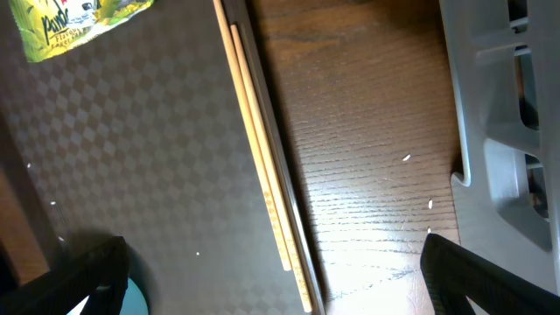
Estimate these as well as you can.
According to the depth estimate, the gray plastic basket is 5 in from the camera.
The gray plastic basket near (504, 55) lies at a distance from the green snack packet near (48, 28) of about 13 in.
